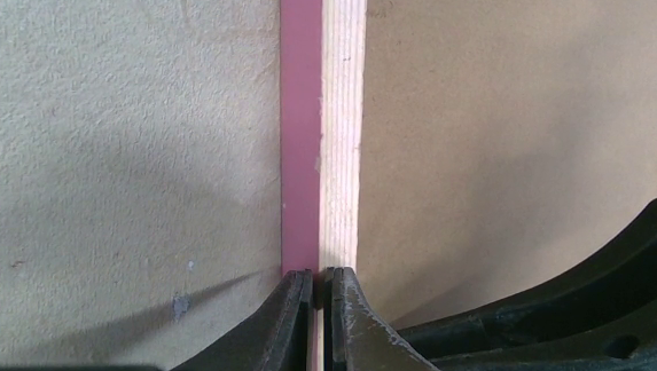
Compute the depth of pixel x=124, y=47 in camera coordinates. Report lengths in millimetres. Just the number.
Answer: 118
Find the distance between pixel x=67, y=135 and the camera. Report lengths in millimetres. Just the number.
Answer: 115
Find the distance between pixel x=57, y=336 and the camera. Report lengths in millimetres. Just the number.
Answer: 124
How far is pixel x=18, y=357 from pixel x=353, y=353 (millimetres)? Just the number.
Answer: 88
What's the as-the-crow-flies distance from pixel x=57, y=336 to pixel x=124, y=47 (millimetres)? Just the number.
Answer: 73
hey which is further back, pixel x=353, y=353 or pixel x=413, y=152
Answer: pixel x=413, y=152
